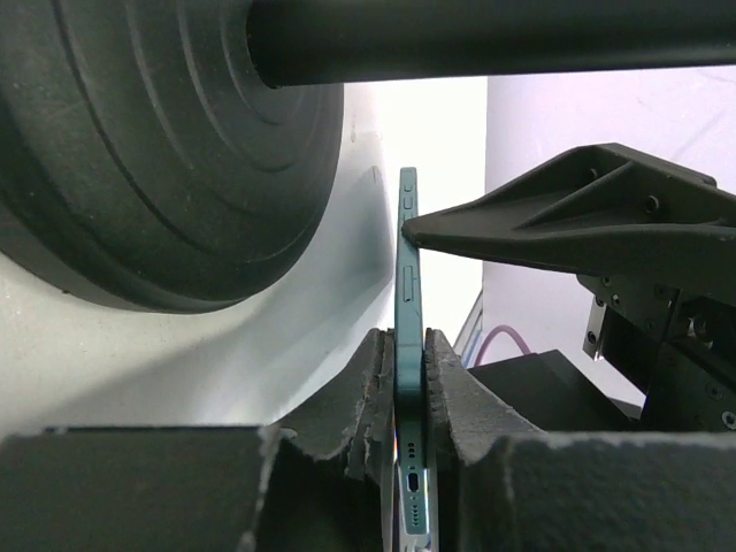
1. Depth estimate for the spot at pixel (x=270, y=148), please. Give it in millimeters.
about 121 millimeters
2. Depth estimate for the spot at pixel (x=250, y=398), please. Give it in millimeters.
about 153 millimeters
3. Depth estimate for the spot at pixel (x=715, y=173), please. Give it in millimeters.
about 535 millimeters
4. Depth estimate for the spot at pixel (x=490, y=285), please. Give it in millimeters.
about 664 millimeters
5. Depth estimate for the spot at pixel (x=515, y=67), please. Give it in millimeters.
about 93 millimeters
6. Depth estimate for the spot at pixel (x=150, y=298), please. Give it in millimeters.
about 98 millimeters
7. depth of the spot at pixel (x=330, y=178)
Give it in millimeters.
about 156 millimeters
